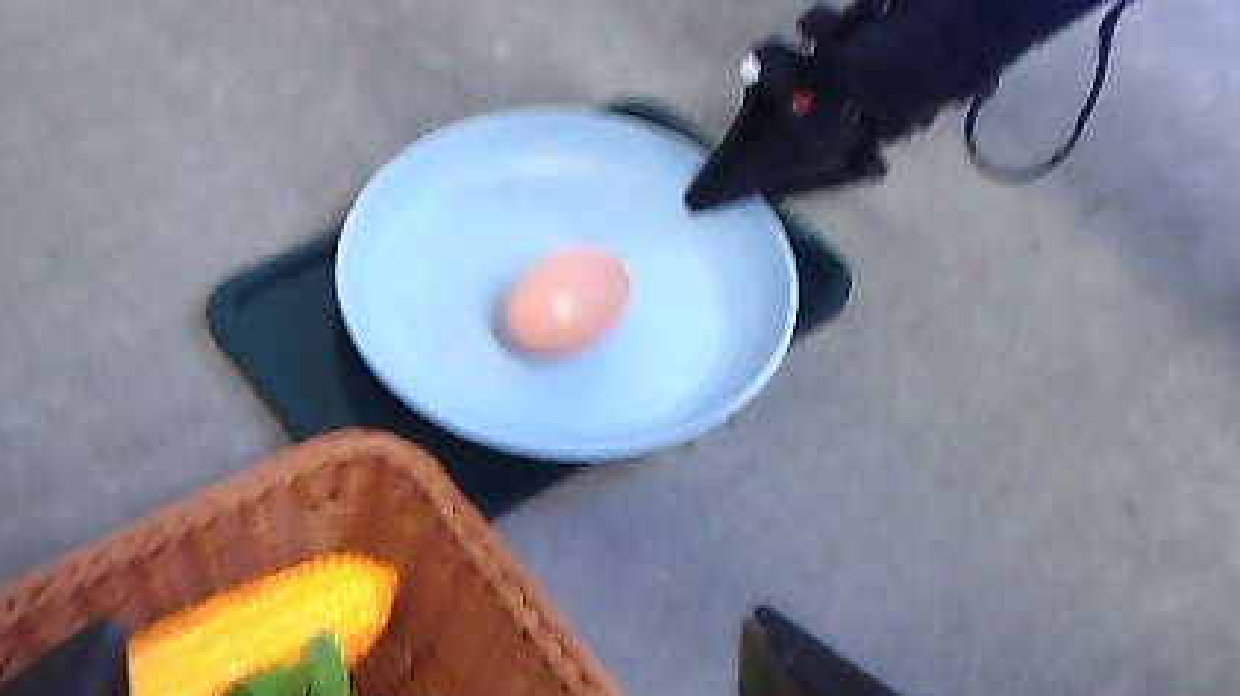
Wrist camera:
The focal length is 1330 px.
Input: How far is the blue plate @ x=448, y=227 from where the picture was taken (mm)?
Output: About 651 millimeters
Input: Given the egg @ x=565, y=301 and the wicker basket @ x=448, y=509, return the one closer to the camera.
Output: The wicker basket
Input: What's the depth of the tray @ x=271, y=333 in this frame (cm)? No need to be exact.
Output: About 60 centimeters
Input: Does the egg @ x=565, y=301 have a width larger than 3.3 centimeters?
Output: Yes
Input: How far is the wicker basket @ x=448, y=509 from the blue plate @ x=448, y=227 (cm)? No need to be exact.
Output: About 21 centimeters
